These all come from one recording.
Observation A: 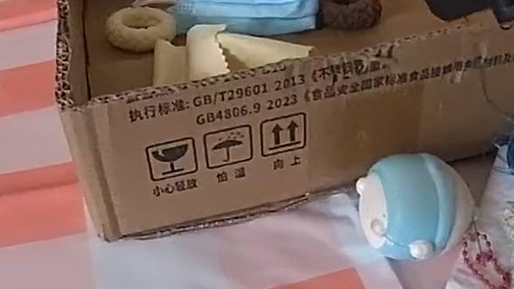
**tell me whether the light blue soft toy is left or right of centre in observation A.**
Right.

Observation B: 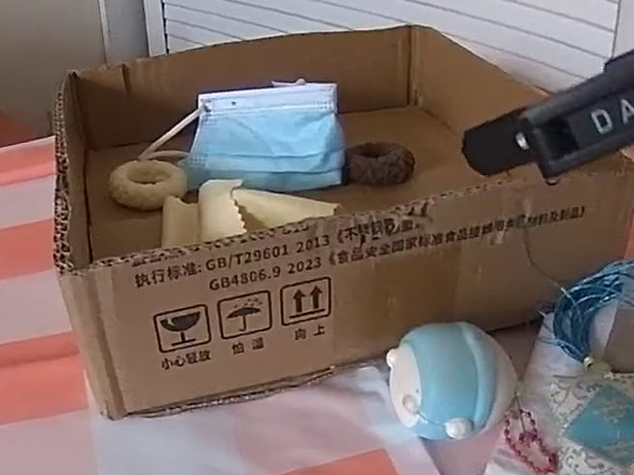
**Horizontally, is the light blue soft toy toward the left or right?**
Right.

